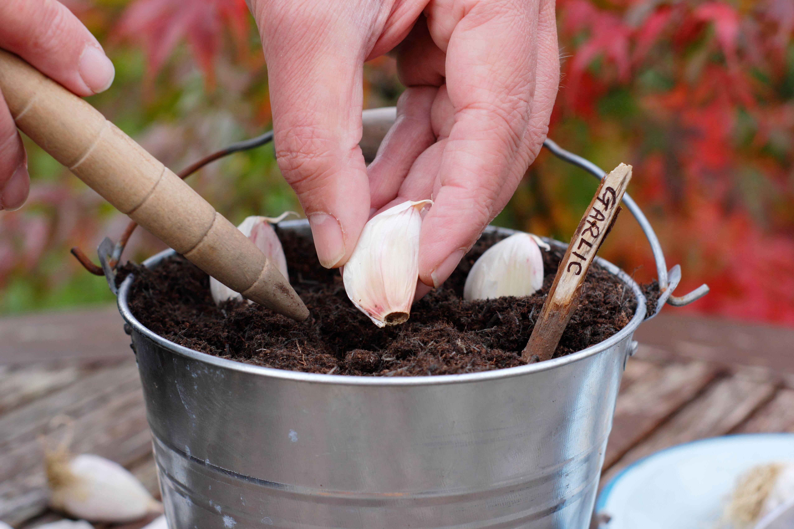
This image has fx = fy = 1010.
Which one is closer up, the bucket rim at (391, 381) or the garlic clove in soil at (387, 263)?
bucket rim
Estimate the distance from the camera to pixel (399, 171). (in millimetres) Number only.
333
In three-dimensional space, how far apart are the bucket rim at (391, 381) and the garlic clove in soil at (387, 263)? (in millimetres) Number only.
53
